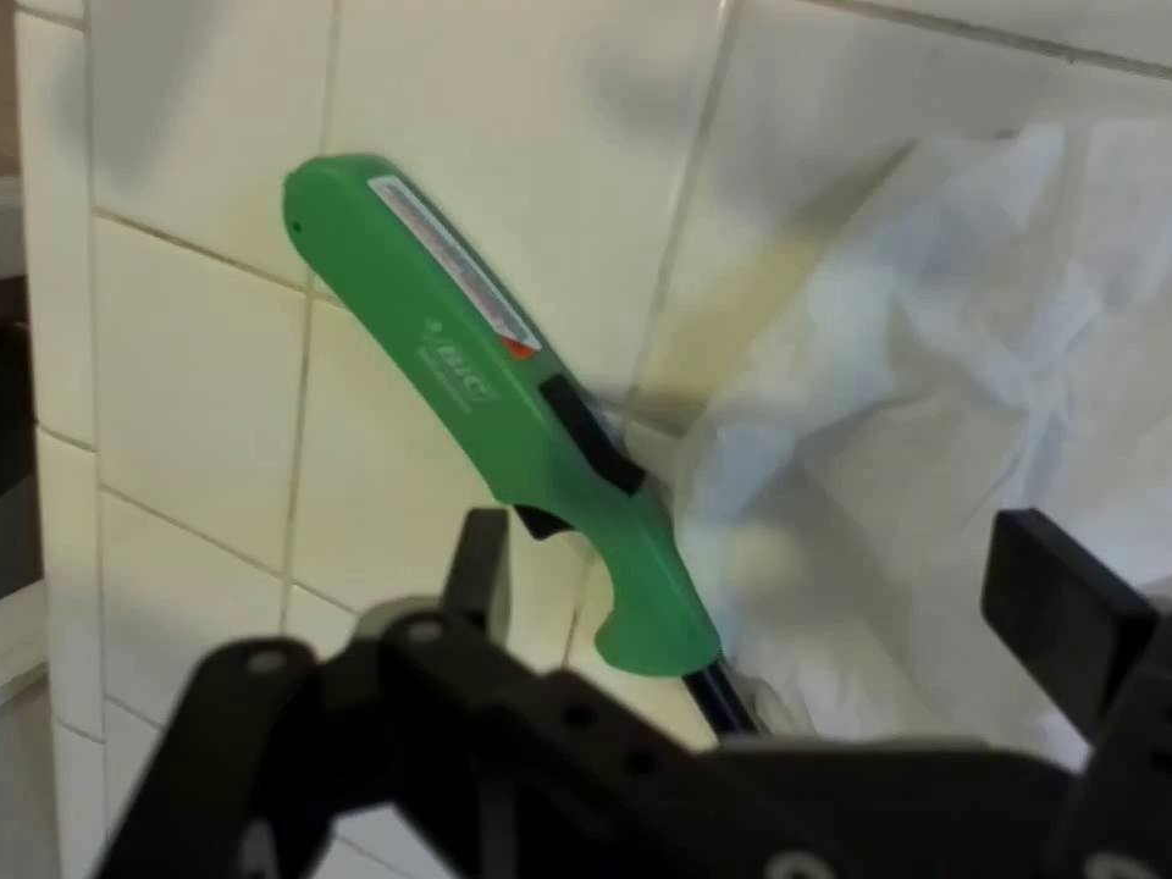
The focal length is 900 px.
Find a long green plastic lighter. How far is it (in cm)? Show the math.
Pixel: (387, 254)
Edges: (320, 159), (701, 668)
Apparent span = sqrt((701 - 320)^2 + (668 - 159)^2) = 636 px
Physical span ≈ 17.2 cm
Depth = focal length * physical span / apparent span = 900 * 17.2 / 636 = 24.3 cm
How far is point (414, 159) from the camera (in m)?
0.25
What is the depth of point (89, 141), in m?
0.30
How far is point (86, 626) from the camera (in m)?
0.39
